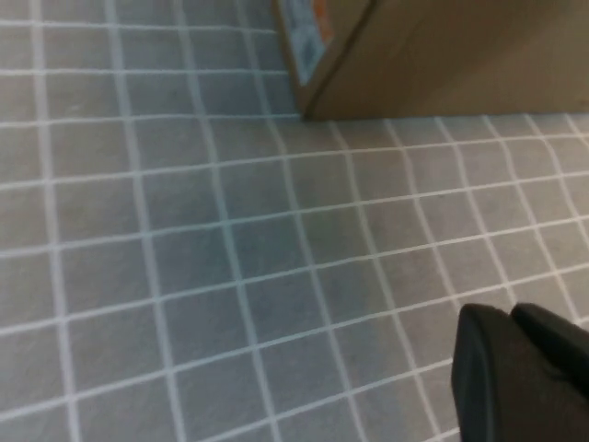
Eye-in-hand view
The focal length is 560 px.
How far does pixel (x=330, y=257) lie from the point of view of this shot?
[A] 4.6 inches [B] 8.1 inches [C] 24.7 inches [D] 14.1 inches
[D]
Camera distance of pixel (x=97, y=113)?
[A] 8.1 inches [B] 4.7 inches [C] 13.8 inches
[C]
Let me know whether pixel (x=511, y=157) is farther from the camera than 10 inches.
[A] No [B] Yes
[B]
What's the depth of pixel (x=583, y=126) in this frame?
[A] 35.7 inches [B] 10.7 inches [C] 19.5 inches [D] 5.9 inches
[C]
From this vantage point, how far off is pixel (x=18, y=371)?
[A] 10.9 inches [B] 6.7 inches [C] 4.1 inches
[A]
